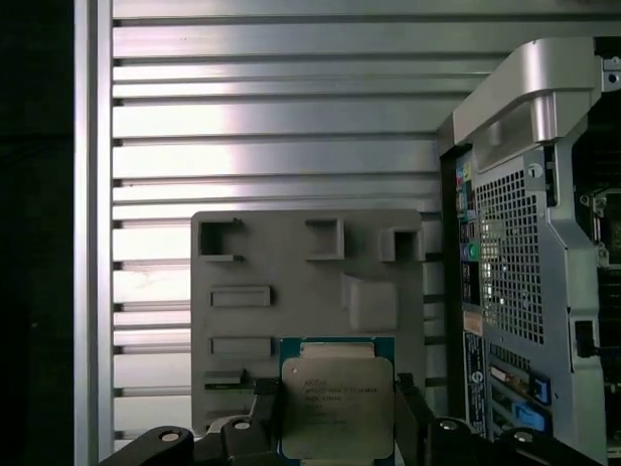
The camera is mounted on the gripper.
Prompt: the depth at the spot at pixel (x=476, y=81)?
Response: 15.6 inches

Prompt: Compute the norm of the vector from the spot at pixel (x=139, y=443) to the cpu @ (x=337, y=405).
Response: 2.9 inches

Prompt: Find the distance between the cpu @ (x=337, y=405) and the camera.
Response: 5.9 inches

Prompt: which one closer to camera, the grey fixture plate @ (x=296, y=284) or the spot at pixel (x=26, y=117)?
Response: the grey fixture plate @ (x=296, y=284)

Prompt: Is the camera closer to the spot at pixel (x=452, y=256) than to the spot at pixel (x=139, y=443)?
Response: no

